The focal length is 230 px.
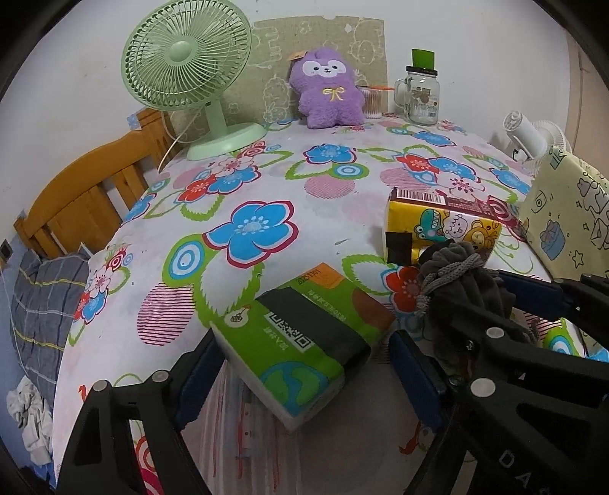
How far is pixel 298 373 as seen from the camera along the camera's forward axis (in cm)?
7.8

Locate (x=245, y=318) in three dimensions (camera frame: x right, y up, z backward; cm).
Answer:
(-2.6, -2.2, -9.6)

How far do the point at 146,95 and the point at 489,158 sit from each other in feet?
1.923

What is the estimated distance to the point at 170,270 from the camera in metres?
0.179

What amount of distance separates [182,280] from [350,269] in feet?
0.426

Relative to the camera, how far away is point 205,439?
9.0cm

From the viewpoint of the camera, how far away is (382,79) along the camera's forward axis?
1.430 ft

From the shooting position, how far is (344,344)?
8.9 cm

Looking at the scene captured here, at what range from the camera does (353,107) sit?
0.377 meters

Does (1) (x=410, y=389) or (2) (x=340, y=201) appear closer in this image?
(1) (x=410, y=389)

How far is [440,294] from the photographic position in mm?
99

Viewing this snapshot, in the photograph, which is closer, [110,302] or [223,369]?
[223,369]

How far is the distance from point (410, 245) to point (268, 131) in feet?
1.412

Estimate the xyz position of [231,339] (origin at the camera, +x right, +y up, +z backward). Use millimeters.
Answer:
(-31, -30, -88)

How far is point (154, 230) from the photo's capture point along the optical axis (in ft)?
0.746

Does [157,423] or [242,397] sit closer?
[157,423]

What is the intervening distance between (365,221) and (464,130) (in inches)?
18.98
